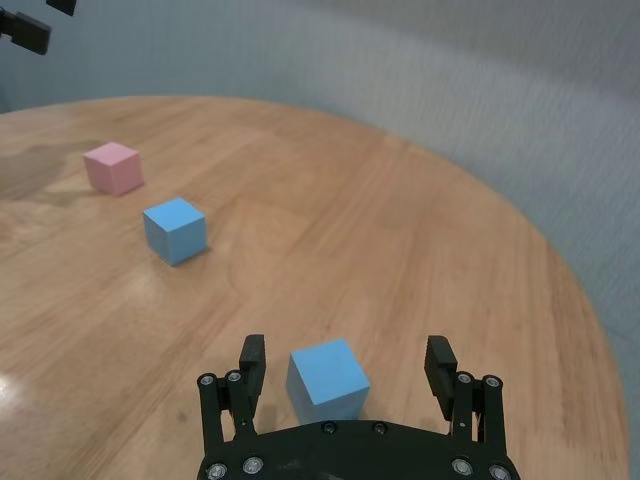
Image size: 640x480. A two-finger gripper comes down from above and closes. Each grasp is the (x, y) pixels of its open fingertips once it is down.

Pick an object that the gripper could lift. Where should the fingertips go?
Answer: [[139, 219], [219, 262]]

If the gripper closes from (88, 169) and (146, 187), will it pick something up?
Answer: Yes

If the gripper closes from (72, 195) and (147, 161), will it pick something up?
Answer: Yes

